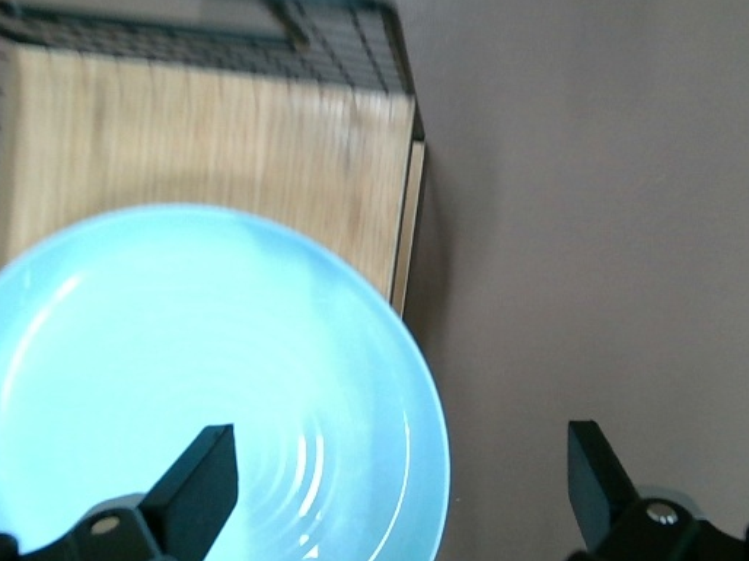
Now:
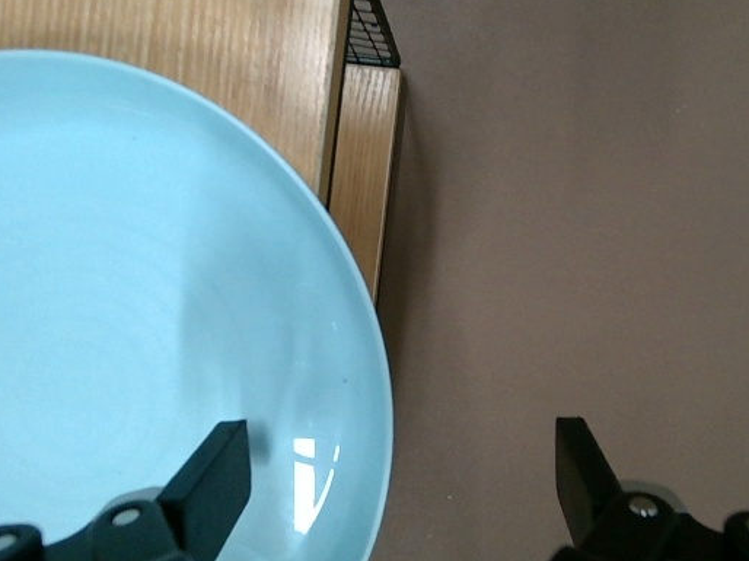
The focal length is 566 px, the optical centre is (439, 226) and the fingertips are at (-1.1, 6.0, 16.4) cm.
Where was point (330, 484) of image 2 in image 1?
[397, 515]
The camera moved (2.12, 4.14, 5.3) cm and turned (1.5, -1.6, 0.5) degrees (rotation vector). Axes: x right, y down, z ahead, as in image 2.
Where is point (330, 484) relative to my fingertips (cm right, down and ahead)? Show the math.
Match in image 1: (397, 515)
Lens distortion: small
Corrected for the turn = (397, 515) rotated by (-1.5, 1.6, -0.5) degrees = (415, 534)
Parallax in x = 415 - 330 = 85 px
Pixels from centre = 415 - 439 = -24 px
Depth = (focal length * move right - pixels from centre * move ahead) / parallax = (566 * 2.12 - (-24) * 5.3) / 85 = (1199.92 - (-127.2)) / 85 = 1327.12 / 85 = 15.6 cm
Right of the camera = (x - centre x) * depth / focal length = (330 - 439) * 15.6 / 566 = -3.0 cm
Down from the camera = (y - centre y) * depth / focal length = (484 - 226) * 15.6 / 566 = 7.1 cm
Offset = (right, down, depth) - fingertips = (-3.0, 7.1, 15.6) - (-1.1, 6.0, 16.4) = (-1.9, 1.1, -0.8) cm
Would the fingertips close on that exact spot? maybe
